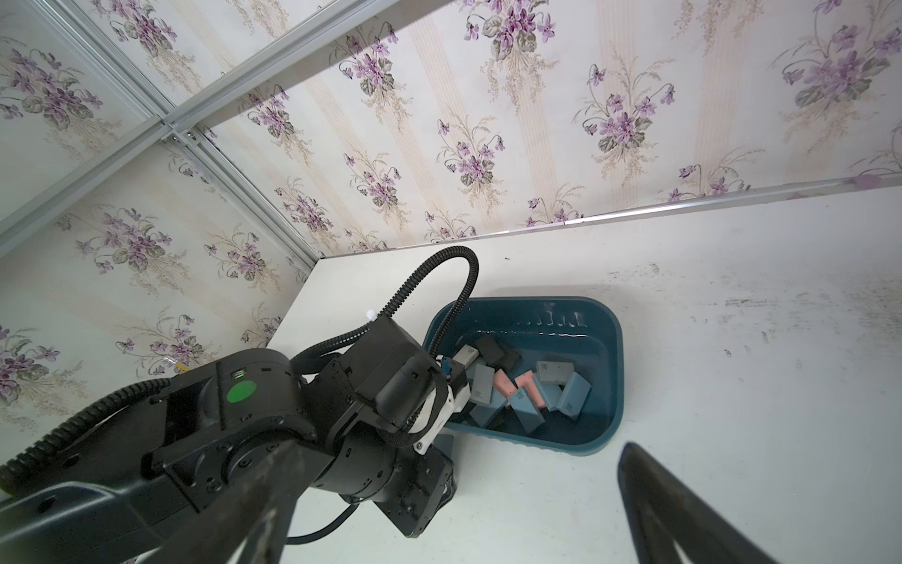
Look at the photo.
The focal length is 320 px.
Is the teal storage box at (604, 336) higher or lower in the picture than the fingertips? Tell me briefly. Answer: In the picture, the teal storage box at (604, 336) appears higher than the fingertips.
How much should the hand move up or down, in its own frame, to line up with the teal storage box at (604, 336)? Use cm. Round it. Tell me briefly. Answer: Move 14 cm down.
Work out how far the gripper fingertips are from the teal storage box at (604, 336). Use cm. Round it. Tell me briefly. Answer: About 34 cm.
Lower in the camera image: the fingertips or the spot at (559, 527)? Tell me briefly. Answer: In the camera image, the spot at (559, 527) appears lower than the fingertips.
